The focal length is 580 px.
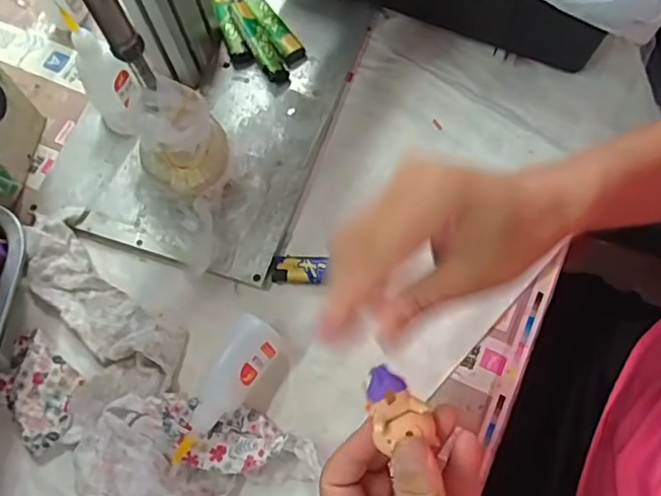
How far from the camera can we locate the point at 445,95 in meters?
0.472

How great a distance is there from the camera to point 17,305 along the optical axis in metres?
0.427

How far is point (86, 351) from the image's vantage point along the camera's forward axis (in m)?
0.417

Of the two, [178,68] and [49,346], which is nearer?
[49,346]

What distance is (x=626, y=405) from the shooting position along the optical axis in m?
0.427

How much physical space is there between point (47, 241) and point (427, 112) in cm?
31.4

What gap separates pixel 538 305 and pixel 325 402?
6.52 inches

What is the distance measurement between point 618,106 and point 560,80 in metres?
0.051

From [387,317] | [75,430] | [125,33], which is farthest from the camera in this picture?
[75,430]

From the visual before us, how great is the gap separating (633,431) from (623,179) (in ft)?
0.637

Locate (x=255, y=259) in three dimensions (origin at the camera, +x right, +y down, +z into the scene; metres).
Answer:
(-0.055, 0.009, 0.425)

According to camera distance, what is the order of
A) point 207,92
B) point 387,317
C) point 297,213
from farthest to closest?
point 207,92
point 297,213
point 387,317

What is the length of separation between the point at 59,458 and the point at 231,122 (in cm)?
27.7

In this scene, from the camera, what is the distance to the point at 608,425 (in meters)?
0.432

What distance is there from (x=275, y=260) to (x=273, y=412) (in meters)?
0.108

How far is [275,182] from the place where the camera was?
447 millimetres

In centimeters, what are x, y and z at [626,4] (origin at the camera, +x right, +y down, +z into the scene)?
(19.0, -15.7, 37.8)

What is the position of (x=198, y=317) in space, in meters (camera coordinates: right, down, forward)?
(-0.096, 0.050, 0.417)

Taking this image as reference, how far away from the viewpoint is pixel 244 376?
1.216ft

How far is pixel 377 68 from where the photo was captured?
48.9cm

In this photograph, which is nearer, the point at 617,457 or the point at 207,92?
the point at 617,457

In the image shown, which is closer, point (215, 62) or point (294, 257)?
point (294, 257)

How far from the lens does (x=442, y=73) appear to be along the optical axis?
48.1cm
